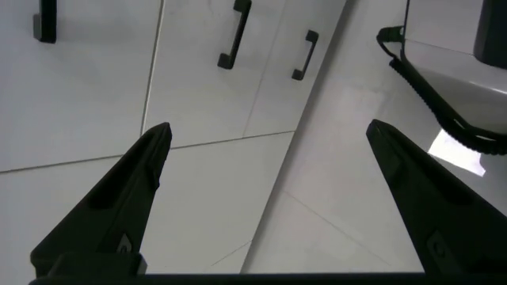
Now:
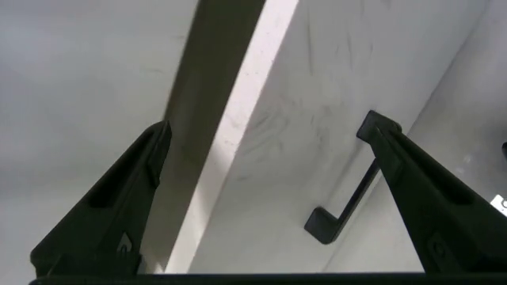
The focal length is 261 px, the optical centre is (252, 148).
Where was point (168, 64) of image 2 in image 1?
out of view
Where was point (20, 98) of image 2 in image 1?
out of view
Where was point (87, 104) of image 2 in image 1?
out of view
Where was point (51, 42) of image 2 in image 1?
out of view
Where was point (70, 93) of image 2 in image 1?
out of view
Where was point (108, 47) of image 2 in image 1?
out of view
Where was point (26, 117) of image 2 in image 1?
out of view
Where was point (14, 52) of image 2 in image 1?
out of view
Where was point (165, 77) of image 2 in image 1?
out of view
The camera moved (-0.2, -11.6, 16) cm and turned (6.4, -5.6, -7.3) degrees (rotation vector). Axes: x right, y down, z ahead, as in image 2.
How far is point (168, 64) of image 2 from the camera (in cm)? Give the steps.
Same point in image 1: out of view, so can't triangulate
Depth ≈ 11.4 cm
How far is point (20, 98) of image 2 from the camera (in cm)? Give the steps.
Same point in image 1: out of view, so can't triangulate
Depth ≈ 9.0 cm
